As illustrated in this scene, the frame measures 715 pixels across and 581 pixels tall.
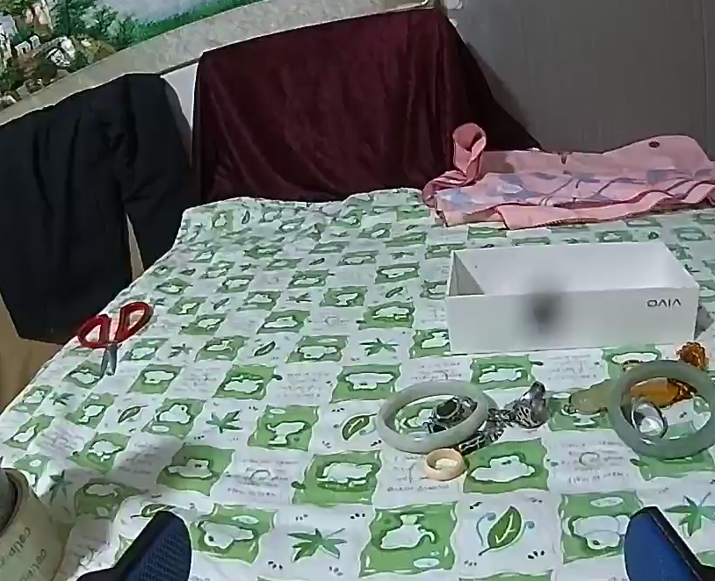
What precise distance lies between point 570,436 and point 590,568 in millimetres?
95

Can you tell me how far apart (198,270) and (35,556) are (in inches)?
18.73

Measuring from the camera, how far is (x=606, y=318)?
13.77 inches

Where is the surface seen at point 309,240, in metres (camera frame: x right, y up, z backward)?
(-0.061, 0.064, -0.692)

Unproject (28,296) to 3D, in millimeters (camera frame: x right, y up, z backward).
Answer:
(-683, 11, -974)

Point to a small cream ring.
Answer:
[447,463]

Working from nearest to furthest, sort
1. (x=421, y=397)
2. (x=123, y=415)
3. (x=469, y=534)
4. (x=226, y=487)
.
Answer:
(x=469, y=534) → (x=226, y=487) → (x=421, y=397) → (x=123, y=415)

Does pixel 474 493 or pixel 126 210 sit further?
pixel 126 210

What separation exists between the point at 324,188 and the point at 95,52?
675 millimetres

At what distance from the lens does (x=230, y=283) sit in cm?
61.4

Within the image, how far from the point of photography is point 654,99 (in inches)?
34.64

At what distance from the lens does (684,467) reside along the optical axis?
238 mm

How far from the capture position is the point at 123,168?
0.978m

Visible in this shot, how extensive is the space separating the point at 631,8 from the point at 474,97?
1.196 feet

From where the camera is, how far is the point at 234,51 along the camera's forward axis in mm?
811

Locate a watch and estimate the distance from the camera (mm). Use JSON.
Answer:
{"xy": [525, 409], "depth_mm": 306}

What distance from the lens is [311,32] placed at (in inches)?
30.62

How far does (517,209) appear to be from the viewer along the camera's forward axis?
610 mm

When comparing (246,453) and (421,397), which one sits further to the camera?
(421,397)

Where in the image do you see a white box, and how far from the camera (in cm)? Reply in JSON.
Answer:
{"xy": [570, 297], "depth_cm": 35.1}
